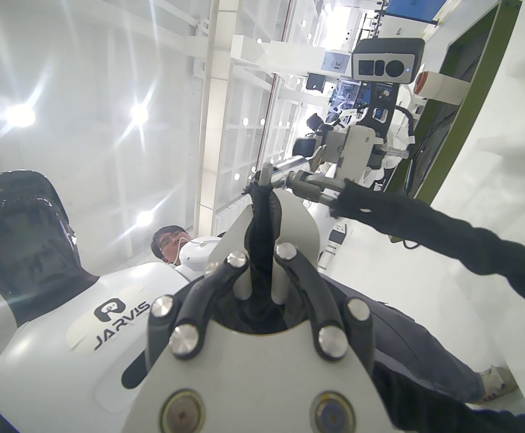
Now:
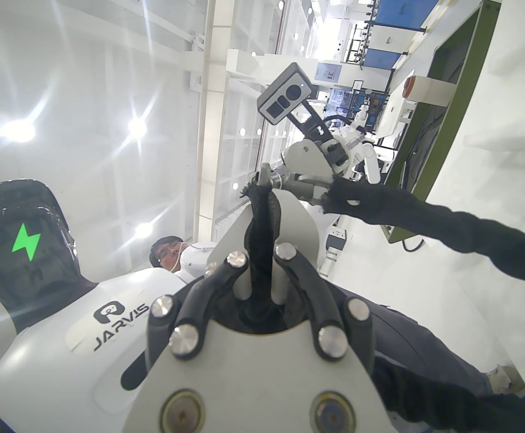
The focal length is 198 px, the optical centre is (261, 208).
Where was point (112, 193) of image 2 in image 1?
[114, 180]
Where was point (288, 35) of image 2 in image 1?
[296, 21]
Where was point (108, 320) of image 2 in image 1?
[109, 319]
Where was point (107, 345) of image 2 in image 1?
[108, 344]
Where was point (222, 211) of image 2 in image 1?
[223, 201]
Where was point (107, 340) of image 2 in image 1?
[107, 339]
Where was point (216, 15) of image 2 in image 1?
[221, 0]
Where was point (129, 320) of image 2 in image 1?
[130, 318]
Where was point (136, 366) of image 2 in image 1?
[136, 365]
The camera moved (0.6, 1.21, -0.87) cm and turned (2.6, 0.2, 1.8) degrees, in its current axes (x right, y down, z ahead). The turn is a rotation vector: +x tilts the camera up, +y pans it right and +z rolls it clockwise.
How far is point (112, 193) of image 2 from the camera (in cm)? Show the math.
Same point in image 1: (114, 180)
Lens distortion: too large to triangulate
Depth ≈ 370.5 cm
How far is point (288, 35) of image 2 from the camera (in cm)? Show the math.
Same point in image 1: (296, 21)
Lens distortion: too large to triangulate
Depth ≈ 592.4 cm
